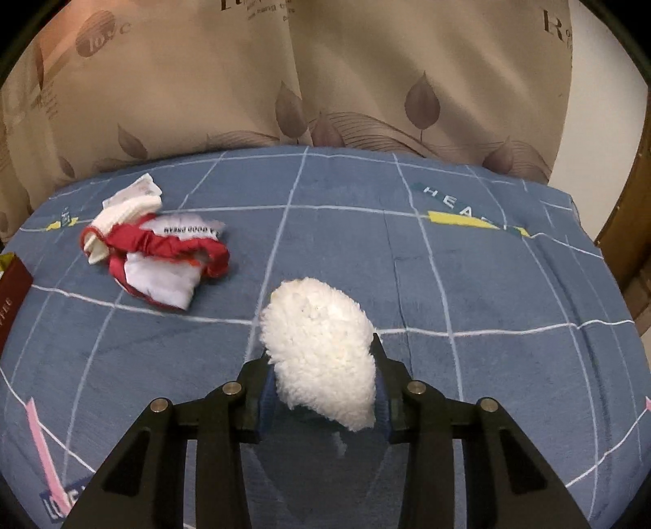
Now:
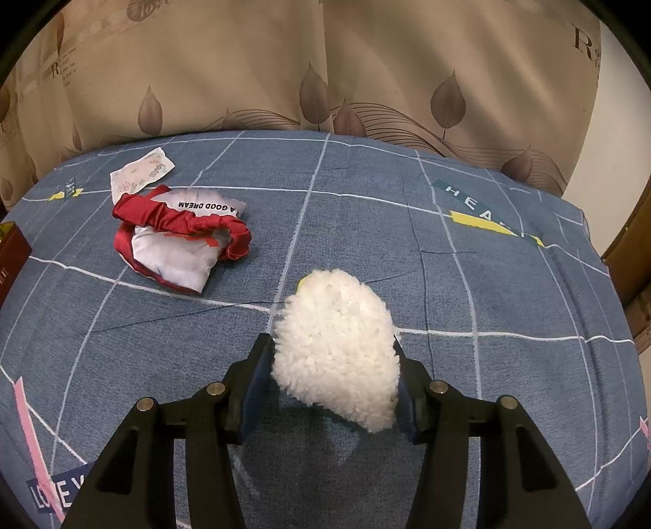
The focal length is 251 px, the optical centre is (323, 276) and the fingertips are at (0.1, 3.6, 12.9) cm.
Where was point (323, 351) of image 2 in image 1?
[296, 355]
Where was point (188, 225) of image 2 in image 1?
[172, 249]
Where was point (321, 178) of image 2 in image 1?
[299, 192]
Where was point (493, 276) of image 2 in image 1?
[472, 273]
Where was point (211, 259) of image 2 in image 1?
[194, 278]
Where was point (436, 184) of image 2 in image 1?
[414, 187]
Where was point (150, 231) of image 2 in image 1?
[140, 256]
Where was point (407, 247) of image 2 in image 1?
[384, 251]
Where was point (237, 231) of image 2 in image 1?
[215, 251]
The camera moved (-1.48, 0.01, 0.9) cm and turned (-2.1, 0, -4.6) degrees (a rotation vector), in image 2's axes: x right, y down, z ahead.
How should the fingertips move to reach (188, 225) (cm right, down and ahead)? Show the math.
In image 1: (172, 249)
Lens distortion: too large to triangulate
Depth by eye ≈ 14.0 cm
Right of the camera ≈ -8.5 cm
Down from the camera ≈ -3.2 cm
From the fingertips = (right, down, depth) − fingertips = (-8.5, -3.2, 14.0) − (0.1, 3.6, 12.9) = (-8.6, -6.8, 1.1) cm
Would closing now pinch that exact spot? no
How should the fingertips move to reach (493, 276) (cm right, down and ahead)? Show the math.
In image 1: (472, 273)
Lens distortion: too large to triangulate
Depth by eye ≈ 16.4 cm
Right of the camera ≈ 13.3 cm
Down from the camera ≈ 0.0 cm
From the fingertips = (right, down, depth) − fingertips = (13.3, 0.0, 16.4) − (0.1, 3.6, 12.9) = (13.2, -3.6, 3.5) cm
Would closing now pinch that exact spot? no
